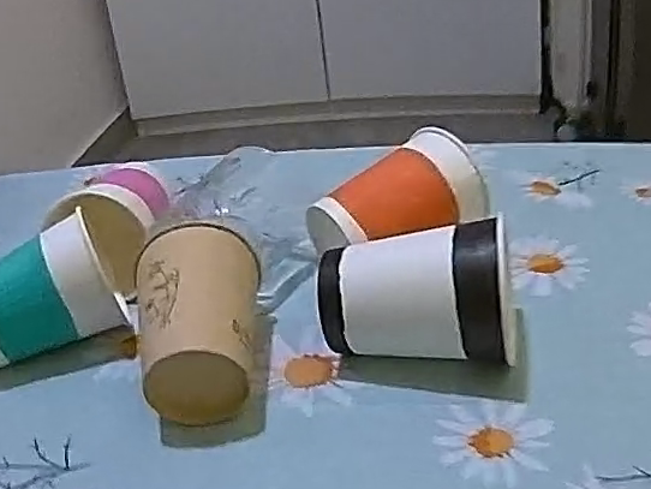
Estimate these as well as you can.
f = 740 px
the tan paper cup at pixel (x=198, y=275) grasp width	5.6 cm.
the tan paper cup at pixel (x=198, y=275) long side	10.5 cm.
